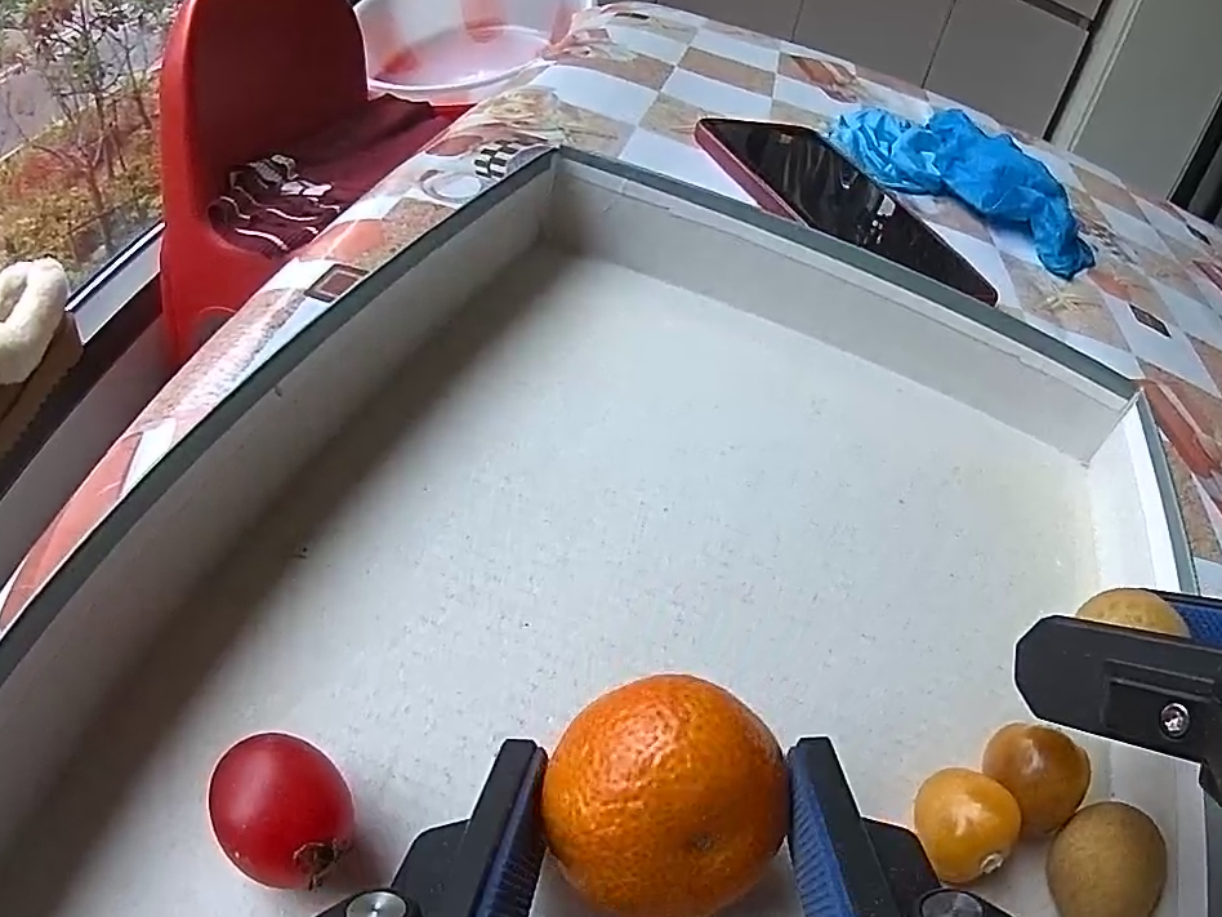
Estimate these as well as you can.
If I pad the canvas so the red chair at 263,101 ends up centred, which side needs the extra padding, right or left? left
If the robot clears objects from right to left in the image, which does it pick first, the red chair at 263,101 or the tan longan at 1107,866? the tan longan
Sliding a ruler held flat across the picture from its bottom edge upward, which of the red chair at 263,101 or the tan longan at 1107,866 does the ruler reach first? the tan longan
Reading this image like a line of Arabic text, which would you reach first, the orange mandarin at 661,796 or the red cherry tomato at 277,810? the orange mandarin
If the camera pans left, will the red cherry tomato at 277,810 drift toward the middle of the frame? yes
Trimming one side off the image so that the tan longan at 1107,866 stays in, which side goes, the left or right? left
